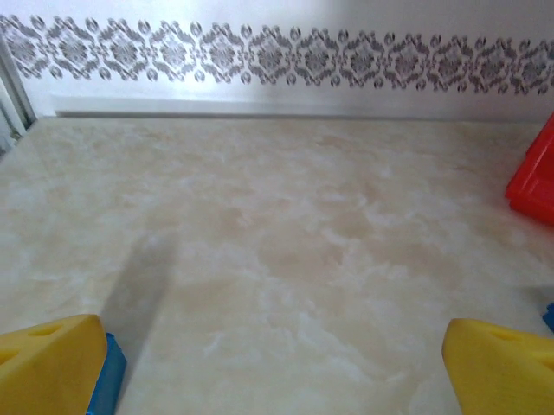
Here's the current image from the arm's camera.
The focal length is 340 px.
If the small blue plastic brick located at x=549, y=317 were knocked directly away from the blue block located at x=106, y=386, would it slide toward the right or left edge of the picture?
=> right
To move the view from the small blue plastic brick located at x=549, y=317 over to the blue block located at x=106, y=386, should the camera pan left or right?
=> left
